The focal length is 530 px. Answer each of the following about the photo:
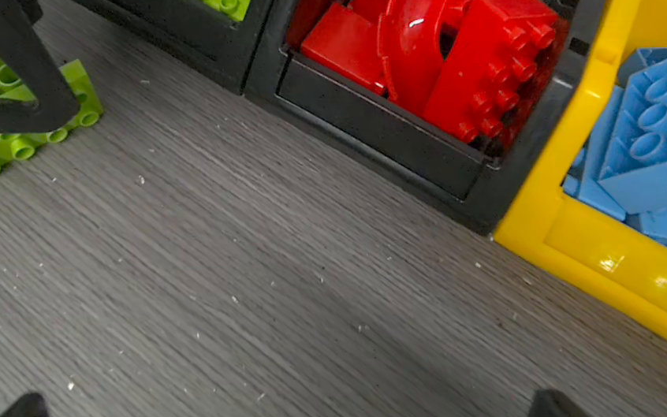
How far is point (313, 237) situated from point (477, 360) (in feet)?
0.268

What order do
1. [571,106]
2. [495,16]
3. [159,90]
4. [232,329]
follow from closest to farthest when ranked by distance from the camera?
[571,106]
[495,16]
[232,329]
[159,90]

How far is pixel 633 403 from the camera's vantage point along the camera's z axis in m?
0.231

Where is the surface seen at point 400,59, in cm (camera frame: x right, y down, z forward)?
(2.9, -6.2, 23.0)

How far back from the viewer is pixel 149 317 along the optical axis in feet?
0.741

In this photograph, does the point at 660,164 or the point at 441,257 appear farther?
the point at 441,257

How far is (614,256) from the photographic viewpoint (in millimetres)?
203

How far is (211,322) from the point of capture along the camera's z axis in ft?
0.746

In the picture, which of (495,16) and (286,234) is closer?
(495,16)

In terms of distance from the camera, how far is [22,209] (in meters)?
0.238

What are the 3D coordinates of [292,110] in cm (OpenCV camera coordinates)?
(-1.9, -4.0, 22.8)

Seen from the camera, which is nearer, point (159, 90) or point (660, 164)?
point (660, 164)

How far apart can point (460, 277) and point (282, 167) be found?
9.3 centimetres

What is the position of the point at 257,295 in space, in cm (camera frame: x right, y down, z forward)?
(-3.3, 3.3, 23.3)

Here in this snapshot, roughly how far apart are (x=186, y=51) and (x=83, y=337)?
0.399 ft

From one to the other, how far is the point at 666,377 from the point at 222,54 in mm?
223

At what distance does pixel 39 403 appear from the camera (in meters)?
0.095

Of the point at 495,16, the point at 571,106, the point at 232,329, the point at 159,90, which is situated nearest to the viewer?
the point at 571,106

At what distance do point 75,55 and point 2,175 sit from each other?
7.0 centimetres

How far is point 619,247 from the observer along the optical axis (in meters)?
0.202

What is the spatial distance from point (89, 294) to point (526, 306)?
0.610ft

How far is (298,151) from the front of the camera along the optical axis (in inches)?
10.25

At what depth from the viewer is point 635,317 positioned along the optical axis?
0.685 ft
